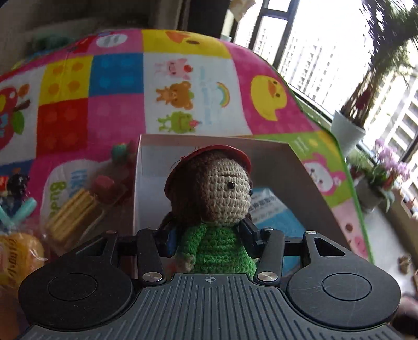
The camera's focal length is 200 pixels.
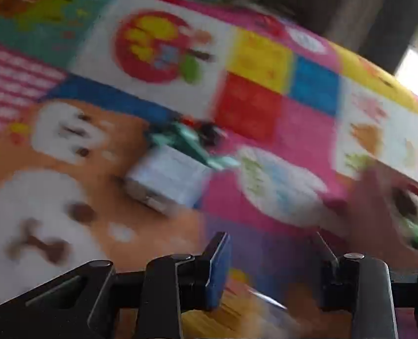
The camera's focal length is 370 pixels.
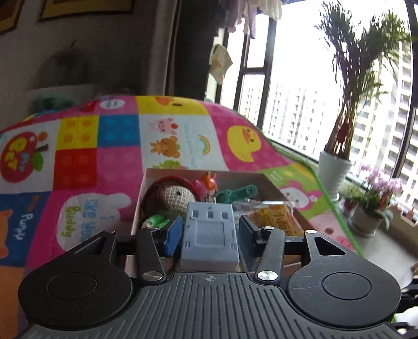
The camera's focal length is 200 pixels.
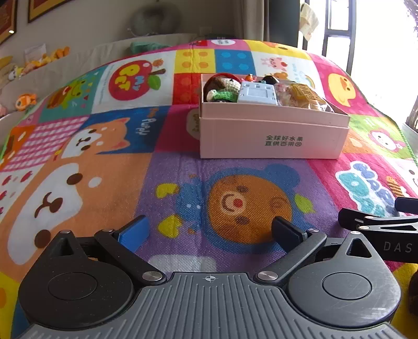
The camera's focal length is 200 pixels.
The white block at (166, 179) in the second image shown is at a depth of 305 mm.
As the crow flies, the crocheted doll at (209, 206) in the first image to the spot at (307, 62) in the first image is 2530 mm.
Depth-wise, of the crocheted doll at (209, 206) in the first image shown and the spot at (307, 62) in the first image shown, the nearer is the crocheted doll at (209, 206) in the first image shown.
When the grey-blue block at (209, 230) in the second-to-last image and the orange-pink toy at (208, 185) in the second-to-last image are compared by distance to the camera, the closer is the grey-blue block.
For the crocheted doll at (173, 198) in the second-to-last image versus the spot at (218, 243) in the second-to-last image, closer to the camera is the spot at (218, 243) in the second-to-last image.
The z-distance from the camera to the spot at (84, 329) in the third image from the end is 68 mm.
